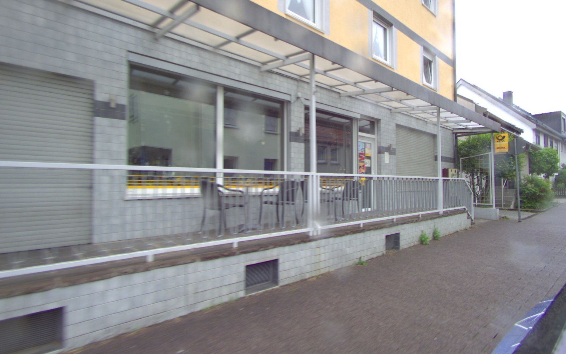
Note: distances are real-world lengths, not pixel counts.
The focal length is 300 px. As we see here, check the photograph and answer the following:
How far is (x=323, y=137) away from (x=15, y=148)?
6824 mm

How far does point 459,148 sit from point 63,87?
42.5 feet

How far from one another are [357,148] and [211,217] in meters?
4.53

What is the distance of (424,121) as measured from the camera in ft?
34.1

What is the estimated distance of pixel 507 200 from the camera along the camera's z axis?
51.8 ft

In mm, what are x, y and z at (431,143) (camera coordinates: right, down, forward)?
(5337, -1140, 10880)

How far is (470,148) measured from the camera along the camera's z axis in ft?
38.9

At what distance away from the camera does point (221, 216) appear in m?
5.12

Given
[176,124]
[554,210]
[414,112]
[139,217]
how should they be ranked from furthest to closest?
[554,210] → [414,112] → [176,124] → [139,217]

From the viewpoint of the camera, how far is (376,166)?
868 cm

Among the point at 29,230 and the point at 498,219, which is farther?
the point at 498,219

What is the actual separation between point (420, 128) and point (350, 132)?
146 inches

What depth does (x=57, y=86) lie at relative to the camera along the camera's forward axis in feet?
12.2

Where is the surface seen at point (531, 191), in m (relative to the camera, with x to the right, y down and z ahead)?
(12.94, 0.73, 15.79)

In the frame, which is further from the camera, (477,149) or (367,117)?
(477,149)

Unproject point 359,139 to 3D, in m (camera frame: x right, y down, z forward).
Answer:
(2.04, -0.97, 8.10)

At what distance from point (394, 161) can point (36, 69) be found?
8.31 m

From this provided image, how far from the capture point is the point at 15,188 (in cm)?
347

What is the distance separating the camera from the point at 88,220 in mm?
3927

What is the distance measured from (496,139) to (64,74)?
42.2 feet

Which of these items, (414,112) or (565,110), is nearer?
(414,112)

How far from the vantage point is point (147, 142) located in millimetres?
9166

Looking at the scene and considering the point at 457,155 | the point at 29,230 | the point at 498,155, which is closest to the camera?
the point at 29,230
